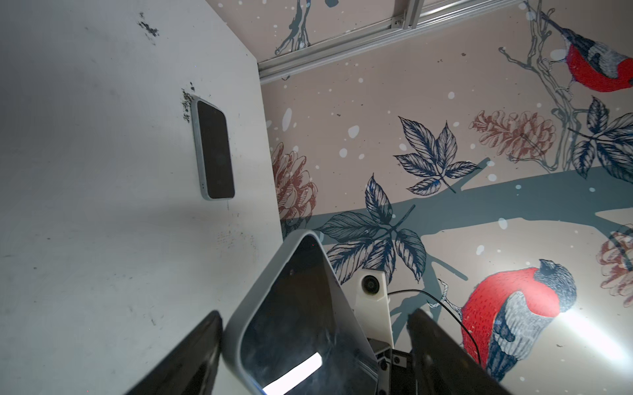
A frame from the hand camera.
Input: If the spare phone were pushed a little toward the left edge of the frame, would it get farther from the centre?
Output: yes
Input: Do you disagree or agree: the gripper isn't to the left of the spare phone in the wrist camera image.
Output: agree
